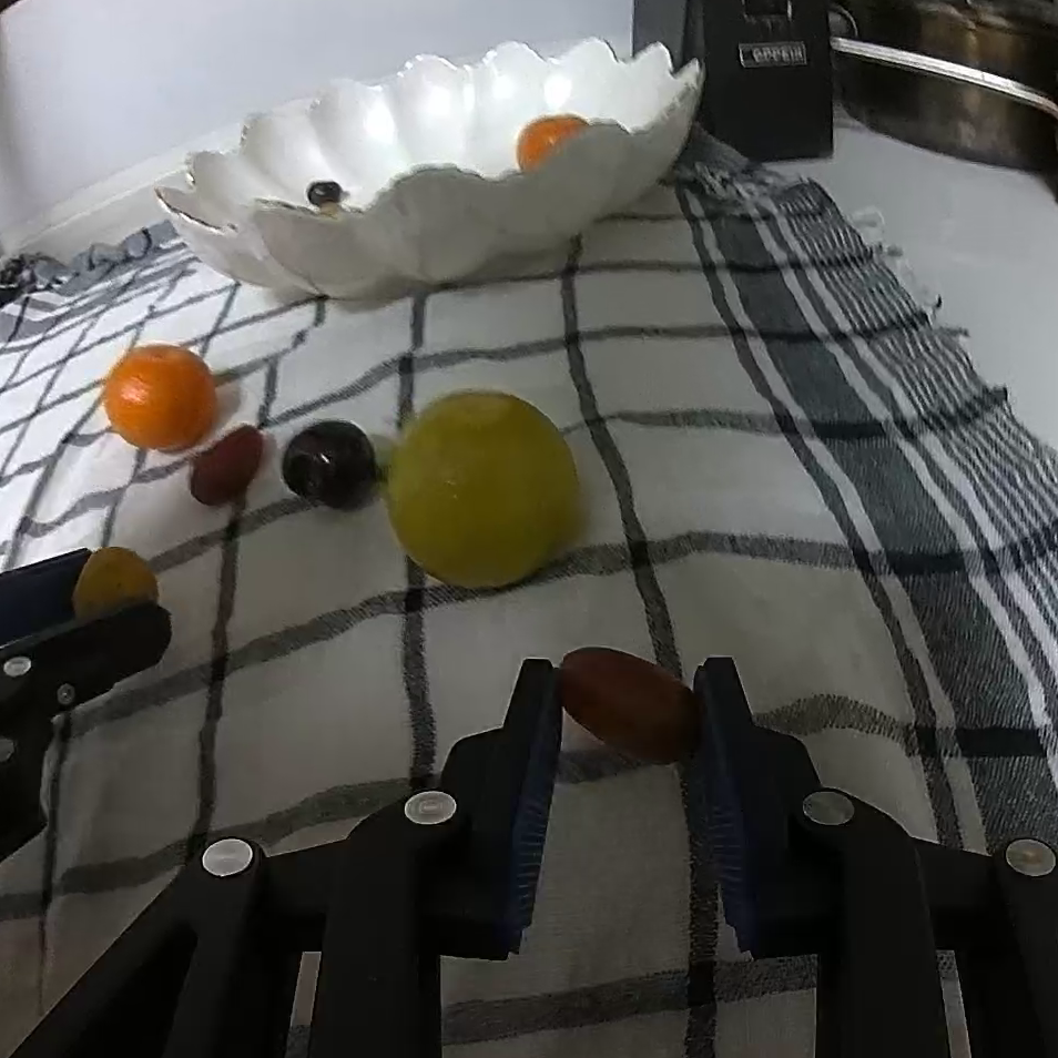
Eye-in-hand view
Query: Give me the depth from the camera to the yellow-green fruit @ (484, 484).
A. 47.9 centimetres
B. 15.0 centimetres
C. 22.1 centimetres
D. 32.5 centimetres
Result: B
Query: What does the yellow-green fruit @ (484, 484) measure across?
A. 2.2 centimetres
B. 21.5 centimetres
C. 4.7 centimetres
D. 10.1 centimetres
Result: C
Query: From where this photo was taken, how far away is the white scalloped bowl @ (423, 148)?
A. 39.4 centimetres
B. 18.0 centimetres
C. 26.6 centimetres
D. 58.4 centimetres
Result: A
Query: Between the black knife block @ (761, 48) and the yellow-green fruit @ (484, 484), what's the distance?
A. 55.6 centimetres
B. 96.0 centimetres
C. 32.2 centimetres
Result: C
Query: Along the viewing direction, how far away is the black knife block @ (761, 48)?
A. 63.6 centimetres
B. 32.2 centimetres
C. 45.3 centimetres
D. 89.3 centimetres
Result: B
